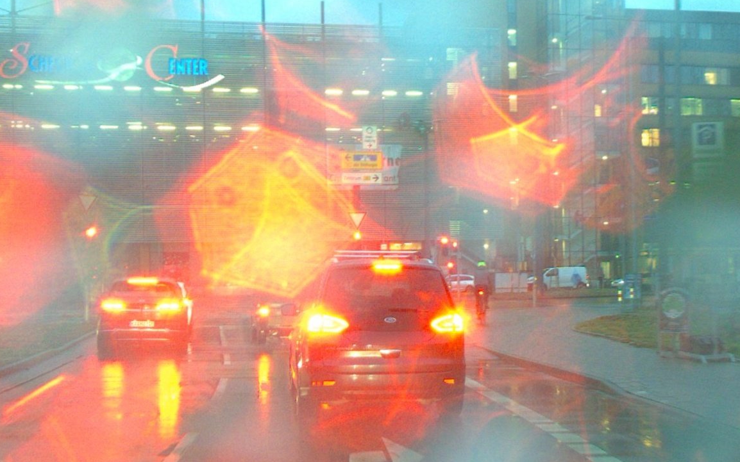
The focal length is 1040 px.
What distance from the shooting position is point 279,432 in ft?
34.3

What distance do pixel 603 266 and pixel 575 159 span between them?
5.80 ft

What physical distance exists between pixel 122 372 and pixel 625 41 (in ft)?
40.8

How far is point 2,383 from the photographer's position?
1578 centimetres

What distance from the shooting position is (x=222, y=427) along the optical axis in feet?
34.4

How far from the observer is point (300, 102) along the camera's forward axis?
40317 millimetres

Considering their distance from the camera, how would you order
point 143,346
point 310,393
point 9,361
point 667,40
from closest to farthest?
point 310,393 → point 667,40 → point 9,361 → point 143,346

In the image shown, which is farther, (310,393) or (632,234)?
(632,234)

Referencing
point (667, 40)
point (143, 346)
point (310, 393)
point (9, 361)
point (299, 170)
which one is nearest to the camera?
point (310, 393)

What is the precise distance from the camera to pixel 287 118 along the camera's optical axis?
40351 mm

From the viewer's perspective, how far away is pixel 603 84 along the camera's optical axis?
1696 cm

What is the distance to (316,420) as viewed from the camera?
1047 centimetres

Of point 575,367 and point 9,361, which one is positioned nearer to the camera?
point 575,367

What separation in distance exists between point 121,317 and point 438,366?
13409 millimetres

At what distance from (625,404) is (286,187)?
25.2 metres

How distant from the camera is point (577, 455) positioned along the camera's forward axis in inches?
356

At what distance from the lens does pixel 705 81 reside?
16623 mm

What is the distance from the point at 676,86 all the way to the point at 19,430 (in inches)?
444

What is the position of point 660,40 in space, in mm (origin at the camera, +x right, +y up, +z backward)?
(4730, 2967, -16719)

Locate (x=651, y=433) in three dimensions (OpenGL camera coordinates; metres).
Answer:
(4.64, -3.18, -16.68)

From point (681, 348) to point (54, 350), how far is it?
12.8m

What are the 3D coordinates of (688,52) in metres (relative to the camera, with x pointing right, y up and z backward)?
(5.17, 2.76, -16.63)

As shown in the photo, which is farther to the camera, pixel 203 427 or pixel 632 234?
pixel 632 234
